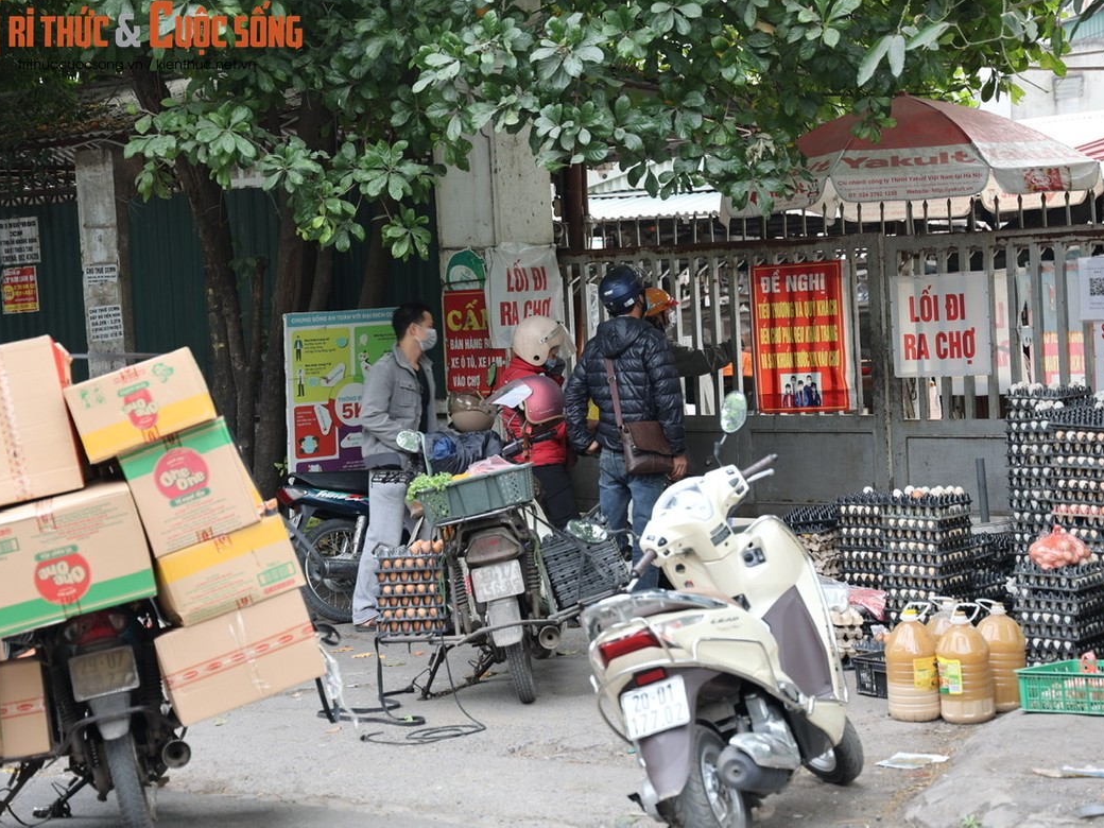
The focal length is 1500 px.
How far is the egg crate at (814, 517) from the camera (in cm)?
859.4
